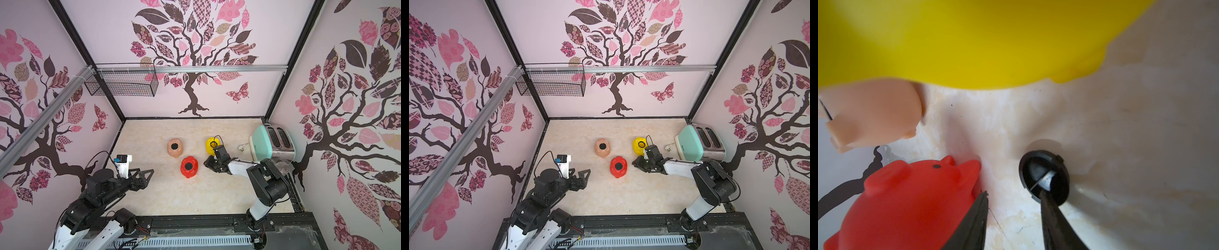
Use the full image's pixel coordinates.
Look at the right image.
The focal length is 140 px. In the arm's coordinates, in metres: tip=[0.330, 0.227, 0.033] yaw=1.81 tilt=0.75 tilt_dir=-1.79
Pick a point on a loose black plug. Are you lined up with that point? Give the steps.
Loose black plug: at (1043, 177)
Where the gripper would land if it went straight down: (1028, 188)
Offset right in the picture ≈ 0.011 m
Offset up in the picture ≈ 0.013 m
Picture right, in the arm's axes = (cos(yaw), sin(yaw)) = (cos(1.81), sin(1.81)) = (-0.237, 0.972)
Picture up, in the arm's axes = (-sin(yaw), cos(yaw)) = (-0.972, -0.237)
Move = offset right * picture right + offset up * picture up = 0.011 * (-0.237, 0.972) + 0.013 * (-0.972, -0.237) = (-0.015, 0.008) m
Goal = tip + move = (0.330, 0.227) + (-0.015, 0.008) = (0.315, 0.235) m
Distance to move = sqrt((-0.015)^2 + 0.008^2) = 0.017 m
Lined up (within 0.02 m)? 0.017 < 0.02, so yes
